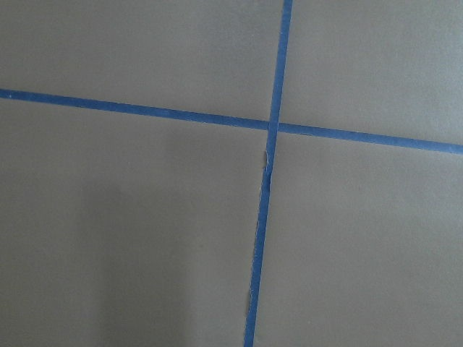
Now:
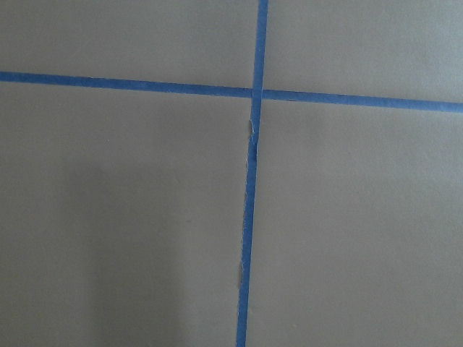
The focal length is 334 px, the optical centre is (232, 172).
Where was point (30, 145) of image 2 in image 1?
[53, 164]
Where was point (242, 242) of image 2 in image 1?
[252, 270]
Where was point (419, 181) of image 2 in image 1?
[427, 219]
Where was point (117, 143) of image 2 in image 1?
[137, 166]
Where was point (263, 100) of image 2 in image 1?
[279, 132]
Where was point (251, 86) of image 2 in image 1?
[268, 119]
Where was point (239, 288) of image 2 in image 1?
[246, 316]
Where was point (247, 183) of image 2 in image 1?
[260, 212]
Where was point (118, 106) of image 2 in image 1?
[140, 131]
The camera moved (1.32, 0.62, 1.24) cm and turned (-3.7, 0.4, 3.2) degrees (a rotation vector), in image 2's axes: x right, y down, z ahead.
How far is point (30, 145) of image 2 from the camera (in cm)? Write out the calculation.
Match in image 1: (53, 164)
Lens distortion: small
Without the rotation = (53, 164) rotated by (3.7, -0.4, -3.2) degrees = (49, 152)
Shift in x = 49 − 30 = 19 px
Pixels from centre = 49 − 232 = -183 px
Depth = (focal length × move right − pixels from centre × move ahead) / shift = (334 × 1.32 − (-183) × 1.24) / 19 = (440.88 − (-226.92)) / 19 = 667.8 / 19 = 35.1 cm
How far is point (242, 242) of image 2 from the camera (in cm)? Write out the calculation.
Match in image 1: (252, 270)
Lens distortion: small
Without the rotation = (252, 270) rotated by (3.7, -0.4, -3.2) degrees = (254, 246)
Shift in x = 254 − 242 = 12 px
Pixels from centre = 254 − 232 = 22 px
Depth = (focal length × move right − pixels from centre × move ahead) / shift = (334 × 1.32 − 22 × 1.24) / 12 = (440.88 − 27.28) / 12 = 413.6 / 12 = 34.5 cm
